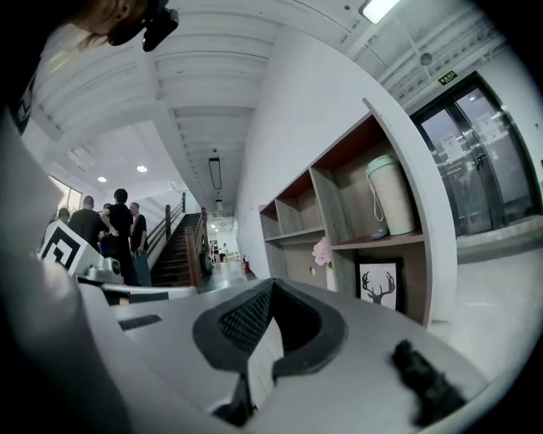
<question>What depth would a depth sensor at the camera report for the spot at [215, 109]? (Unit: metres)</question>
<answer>1.39 metres</answer>
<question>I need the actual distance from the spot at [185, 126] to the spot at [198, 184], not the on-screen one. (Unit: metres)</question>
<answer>1.80 metres</answer>
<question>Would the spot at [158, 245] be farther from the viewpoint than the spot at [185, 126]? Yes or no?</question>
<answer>yes</answer>
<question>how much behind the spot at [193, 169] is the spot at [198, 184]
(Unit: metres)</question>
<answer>0.58 metres</answer>
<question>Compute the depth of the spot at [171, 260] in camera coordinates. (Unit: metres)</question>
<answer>2.71 metres</answer>
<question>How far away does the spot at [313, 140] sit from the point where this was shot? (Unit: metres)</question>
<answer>0.56 metres</answer>
